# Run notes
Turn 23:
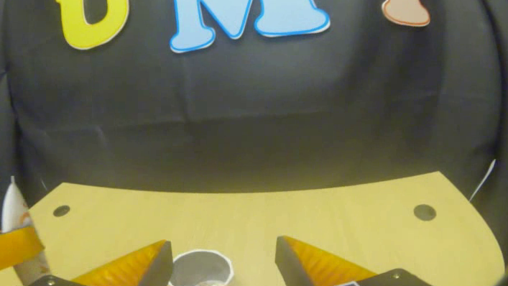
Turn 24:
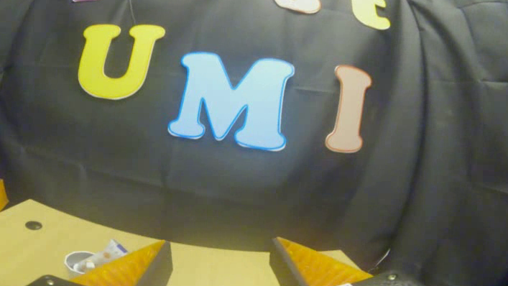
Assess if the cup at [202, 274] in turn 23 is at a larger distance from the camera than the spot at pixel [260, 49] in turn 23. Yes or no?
no
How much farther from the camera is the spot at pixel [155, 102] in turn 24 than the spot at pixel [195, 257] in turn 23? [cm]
41.0
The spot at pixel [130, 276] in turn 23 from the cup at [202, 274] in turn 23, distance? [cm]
22.2
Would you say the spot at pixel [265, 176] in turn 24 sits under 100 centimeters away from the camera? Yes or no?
yes
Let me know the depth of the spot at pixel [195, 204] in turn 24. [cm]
66.2
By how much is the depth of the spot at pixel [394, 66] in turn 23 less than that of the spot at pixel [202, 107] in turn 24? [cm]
26.0
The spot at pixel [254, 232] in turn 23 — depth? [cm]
39.7
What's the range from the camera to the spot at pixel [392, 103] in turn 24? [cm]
73.1
